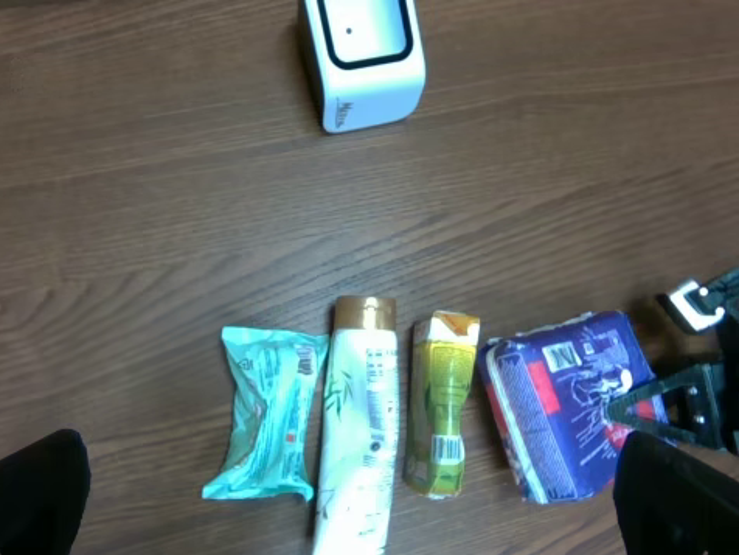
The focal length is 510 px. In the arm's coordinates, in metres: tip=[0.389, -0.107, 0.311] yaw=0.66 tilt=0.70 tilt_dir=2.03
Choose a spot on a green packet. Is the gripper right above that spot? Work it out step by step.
Green packet: pixel (274, 356)
Spot straight below the gripper: (278, 412)
Error right in the image ≈ -0.005 m
Error up in the image ≈ 0.041 m
Image right, in the arm's axes = (cos(yaw), sin(yaw)) = (cos(0.66), sin(0.66)) = (0.790, 0.613)
Image up, in the arm's axes = (-sin(yaw), cos(yaw)) = (-0.613, 0.790)
Move = error right * image right + error up * image up = -0.005 * (0.790, 0.613) + 0.041 * (-0.613, 0.790) = (-0.029, 0.029) m
Goal = tip + move = (0.389, -0.107) + (-0.029, 0.029) = (0.360, -0.078) m
Length of the move = sqrt((-0.029)^2 + 0.029^2) = 0.041 m
Lined up (within 0.02 m)? 0.041 >= 0.02, so no
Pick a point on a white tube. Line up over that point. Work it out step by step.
White tube: pixel (360, 420)
Spot straight below the gripper: (278, 412)
Error right in the image ≈ 0.060 m
Error up in the image ≈ -0.006 m
Image right, in the arm's axes = (cos(yaw), sin(yaw)) = (cos(0.66), sin(0.66)) = (0.790, 0.613)
Image up, in the arm's axes = (-sin(yaw), cos(yaw)) = (-0.613, 0.790)
Move = error right * image right + error up * image up = 0.060 * (0.790, 0.613) + (-0.006) * (-0.613, 0.790) = (0.051, 0.032) m
Goal = tip + move = (0.389, -0.107) + (0.051, 0.032) = (0.440, -0.075) m
Length of the move = sqrt(0.051^2 + 0.032^2) = 0.060 m
Already lined up (within 0.02 m)? 0.060 >= 0.02, so no
